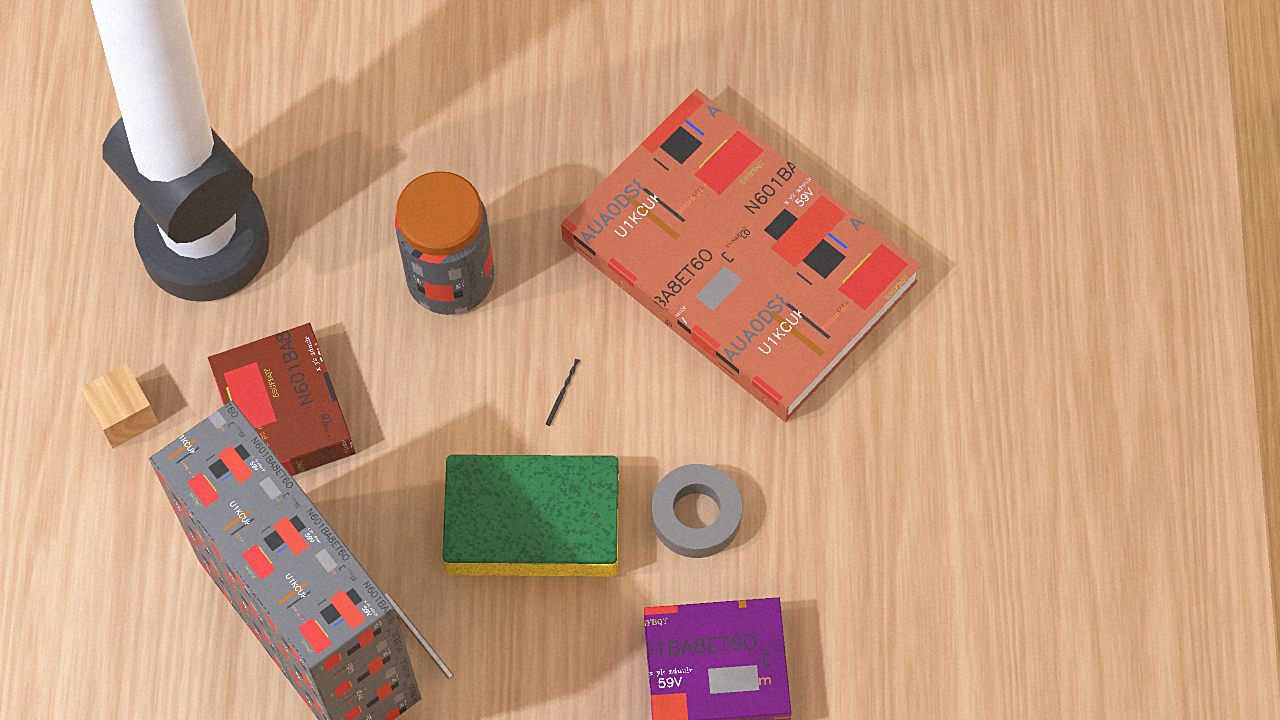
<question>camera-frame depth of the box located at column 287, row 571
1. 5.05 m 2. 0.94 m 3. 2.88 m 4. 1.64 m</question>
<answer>4</answer>
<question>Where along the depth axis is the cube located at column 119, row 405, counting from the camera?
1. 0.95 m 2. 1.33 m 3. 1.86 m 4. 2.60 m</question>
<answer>3</answer>
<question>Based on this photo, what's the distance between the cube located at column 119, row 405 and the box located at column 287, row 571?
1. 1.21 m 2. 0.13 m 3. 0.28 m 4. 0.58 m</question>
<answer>3</answer>
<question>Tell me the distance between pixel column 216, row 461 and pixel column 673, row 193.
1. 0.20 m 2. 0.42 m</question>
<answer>2</answer>
